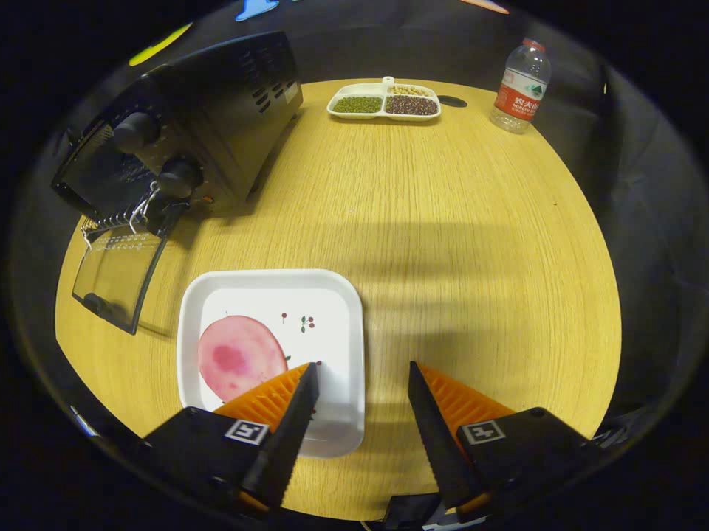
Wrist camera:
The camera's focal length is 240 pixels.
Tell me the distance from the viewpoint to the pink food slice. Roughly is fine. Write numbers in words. six inches
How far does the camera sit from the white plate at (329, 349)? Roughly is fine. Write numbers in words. six inches
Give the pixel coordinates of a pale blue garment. not visible
